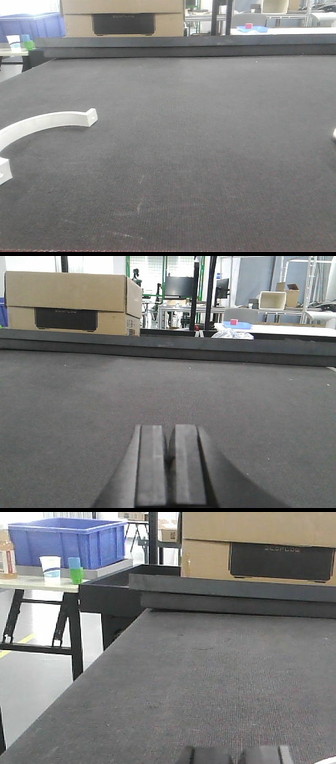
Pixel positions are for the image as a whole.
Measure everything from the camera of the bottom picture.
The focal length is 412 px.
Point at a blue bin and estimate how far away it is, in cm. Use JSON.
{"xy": [65, 540], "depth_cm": 144.0}
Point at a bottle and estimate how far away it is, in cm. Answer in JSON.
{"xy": [4, 553], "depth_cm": 136.0}
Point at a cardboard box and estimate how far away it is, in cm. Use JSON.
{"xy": [283, 531], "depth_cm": 92.7}
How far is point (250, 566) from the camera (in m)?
0.949
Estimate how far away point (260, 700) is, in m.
0.537
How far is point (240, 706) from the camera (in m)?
0.518
